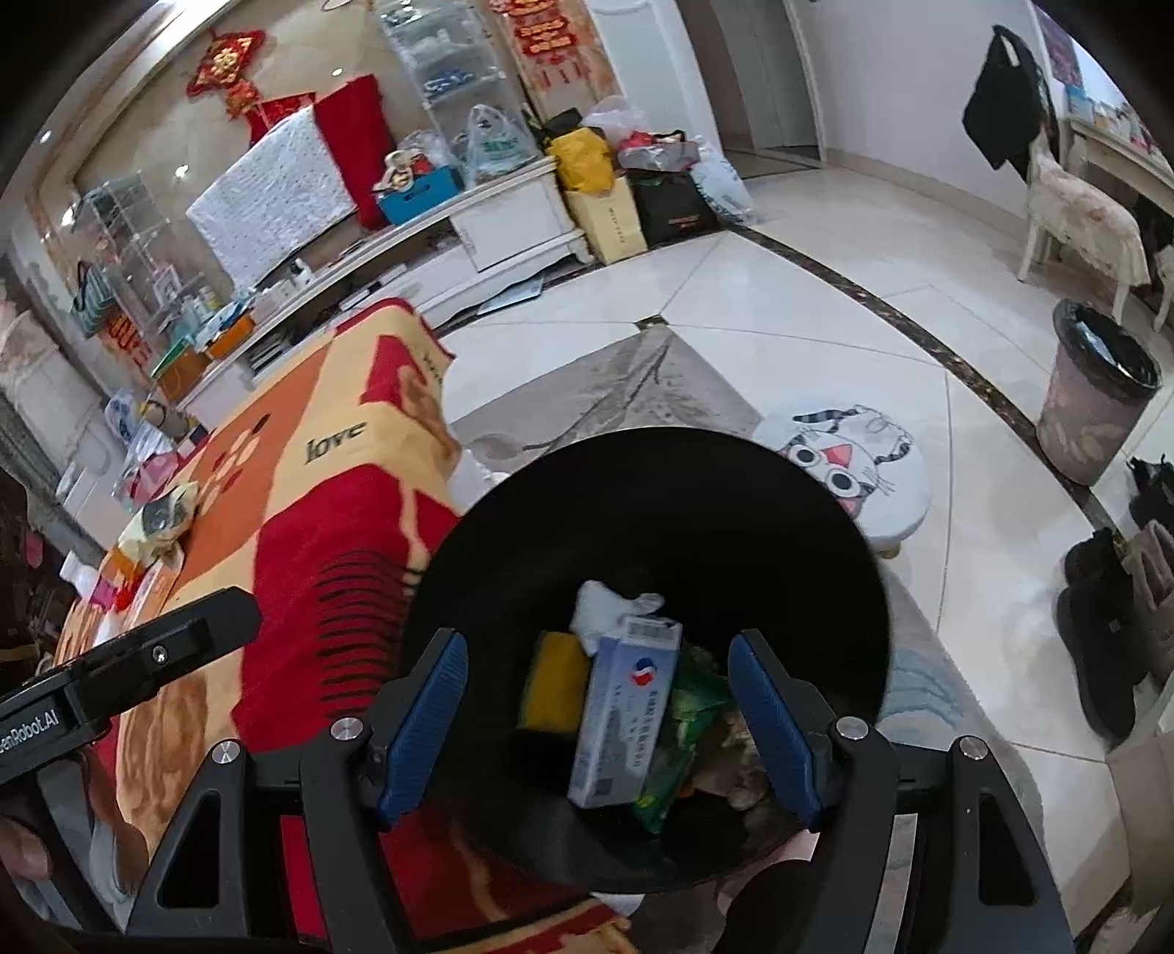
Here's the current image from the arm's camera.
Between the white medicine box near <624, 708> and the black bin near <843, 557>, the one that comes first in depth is the black bin.
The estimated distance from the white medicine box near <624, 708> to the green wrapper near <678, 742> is 4.7 cm.
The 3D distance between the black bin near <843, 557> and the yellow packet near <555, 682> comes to 18.8 cm.
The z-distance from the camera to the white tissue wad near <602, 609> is 28.3 cm.
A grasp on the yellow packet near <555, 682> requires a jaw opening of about 3.7 cm.
